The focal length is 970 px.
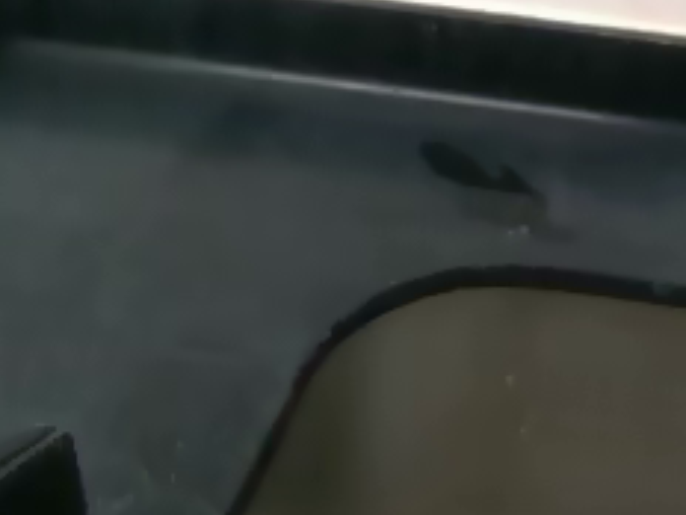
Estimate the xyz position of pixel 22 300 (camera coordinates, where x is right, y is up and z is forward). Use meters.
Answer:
(-0.109, -0.014, 0.375)

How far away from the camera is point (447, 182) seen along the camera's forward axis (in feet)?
1.386

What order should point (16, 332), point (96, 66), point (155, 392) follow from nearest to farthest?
1. point (155, 392)
2. point (16, 332)
3. point (96, 66)

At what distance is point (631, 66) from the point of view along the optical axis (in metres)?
0.446

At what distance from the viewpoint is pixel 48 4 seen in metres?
0.523

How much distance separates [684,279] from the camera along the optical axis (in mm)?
360

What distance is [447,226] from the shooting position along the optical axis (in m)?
0.396

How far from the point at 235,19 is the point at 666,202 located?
236 millimetres

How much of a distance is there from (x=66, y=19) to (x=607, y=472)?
367mm

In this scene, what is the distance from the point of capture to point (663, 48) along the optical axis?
1.432 feet

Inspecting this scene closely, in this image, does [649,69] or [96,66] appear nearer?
[649,69]

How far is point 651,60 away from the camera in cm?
44.1

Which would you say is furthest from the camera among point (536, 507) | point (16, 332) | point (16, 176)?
point (16, 176)

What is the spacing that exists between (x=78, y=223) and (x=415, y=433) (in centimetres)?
17.5

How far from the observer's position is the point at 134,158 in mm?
451

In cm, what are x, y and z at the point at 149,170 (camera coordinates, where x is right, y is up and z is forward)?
(-8.0, 3.9, 44.4)

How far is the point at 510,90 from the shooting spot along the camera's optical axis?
0.474 m

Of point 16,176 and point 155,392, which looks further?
point 16,176

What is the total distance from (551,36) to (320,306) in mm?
185

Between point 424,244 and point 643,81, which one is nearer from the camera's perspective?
point 424,244

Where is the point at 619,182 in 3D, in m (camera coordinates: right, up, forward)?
(0.123, 0.033, 0.416)

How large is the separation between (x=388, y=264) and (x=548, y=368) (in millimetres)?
80
